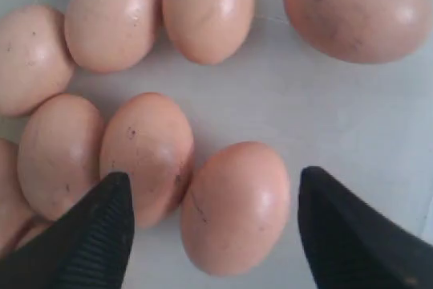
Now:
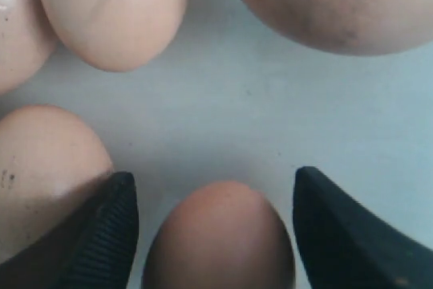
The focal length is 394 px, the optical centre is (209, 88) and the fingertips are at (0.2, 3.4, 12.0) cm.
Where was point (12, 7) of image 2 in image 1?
[140, 19]
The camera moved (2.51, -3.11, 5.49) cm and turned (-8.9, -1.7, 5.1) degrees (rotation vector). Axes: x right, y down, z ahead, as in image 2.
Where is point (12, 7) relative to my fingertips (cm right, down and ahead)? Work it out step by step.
Same point in image 1: (140, 19)
Lens distortion: small
Without the rotation = (140, 19) rotated by (8.9, 1.7, -5.1) degrees = (141, -40)
Disparity in x = 141 - 12 = 129 px
Pixels from centre = 141 - 209 = -68 px
Depth = (focal length * move right - pixels from centre * move ahead) / disparity = (394 * 2.51 - (-68) * 5.49) / 129 = (988.94 - (-373.32)) / 129 = 1362.26 / 129 = 10.6 cm
Right of the camera = (x - centre x) * depth / focal length = (12 - 209) * 10.6 / 394 = -5.3 cm
Down from the camera = (y - centre y) * depth / focal length = (7 - 88) * 10.6 / 394 = -2.2 cm
From the fingertips = (right, down, depth) - fingertips = (-5.3, -2.2, 10.6) - (0.2, 3.4, 12.0) = (-5.5, -5.6, -1.4) cm
Is that point where the fingertips would close? no
